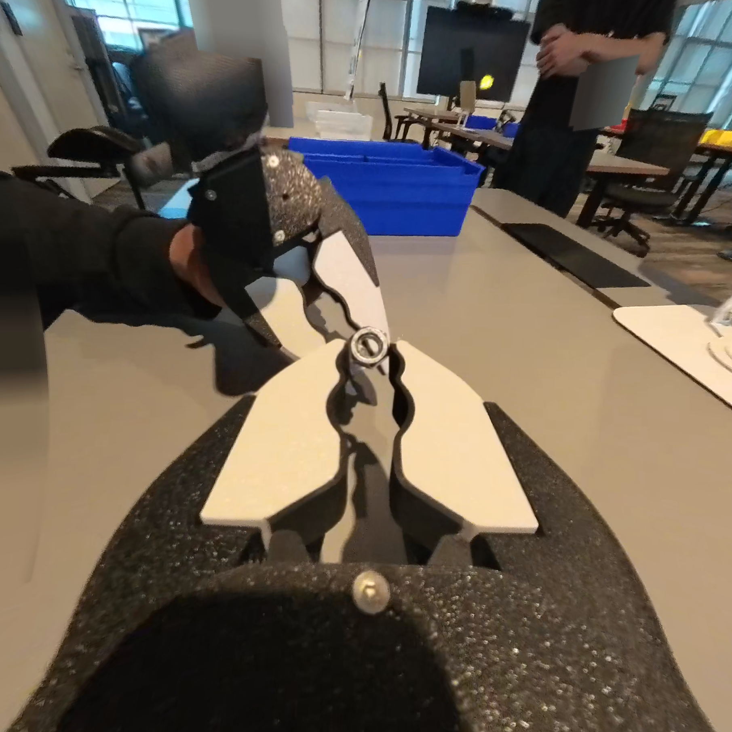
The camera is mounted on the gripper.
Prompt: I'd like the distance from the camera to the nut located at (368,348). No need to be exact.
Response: Looks like 14 cm.

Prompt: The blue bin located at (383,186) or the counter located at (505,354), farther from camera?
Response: The blue bin is the farther one.

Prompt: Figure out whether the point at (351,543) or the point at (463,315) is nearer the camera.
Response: The point at (351,543) is closer to the camera.

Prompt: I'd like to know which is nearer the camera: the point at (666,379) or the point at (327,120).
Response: The nearer one is the point at (666,379).

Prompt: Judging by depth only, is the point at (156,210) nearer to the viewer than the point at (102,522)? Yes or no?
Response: No.

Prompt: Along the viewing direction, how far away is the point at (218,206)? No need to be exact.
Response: It's about 18 cm away.

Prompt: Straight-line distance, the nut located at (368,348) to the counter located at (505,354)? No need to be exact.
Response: Roughly 21 cm.

